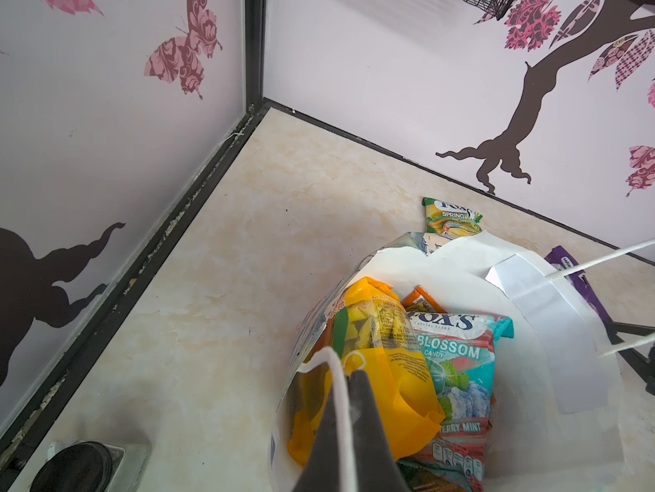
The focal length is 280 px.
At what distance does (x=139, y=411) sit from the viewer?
329mm

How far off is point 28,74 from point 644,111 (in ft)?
3.034

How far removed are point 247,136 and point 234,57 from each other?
136mm

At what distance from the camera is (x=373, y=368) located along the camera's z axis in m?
0.193

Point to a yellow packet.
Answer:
(379, 362)

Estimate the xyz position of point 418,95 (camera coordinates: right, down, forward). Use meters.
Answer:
(0.201, -0.308, 0.575)

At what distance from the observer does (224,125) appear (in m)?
0.598

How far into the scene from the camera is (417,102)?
1.928 feet

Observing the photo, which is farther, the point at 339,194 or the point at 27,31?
the point at 339,194

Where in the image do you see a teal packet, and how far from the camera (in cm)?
(456, 366), 23.8 cm

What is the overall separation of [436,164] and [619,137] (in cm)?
37.8

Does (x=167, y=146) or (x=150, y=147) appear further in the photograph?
(x=167, y=146)

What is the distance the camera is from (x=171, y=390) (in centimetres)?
34.4

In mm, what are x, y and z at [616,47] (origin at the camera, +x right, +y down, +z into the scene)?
(514, -328, 434)

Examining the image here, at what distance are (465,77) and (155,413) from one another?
0.715 metres

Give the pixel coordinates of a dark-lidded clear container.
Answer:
[76,469]

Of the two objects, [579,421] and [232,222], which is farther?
[232,222]

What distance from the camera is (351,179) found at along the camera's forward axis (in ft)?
1.910

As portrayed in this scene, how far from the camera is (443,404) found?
22.6 cm

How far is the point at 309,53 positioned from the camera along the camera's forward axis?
1.864ft
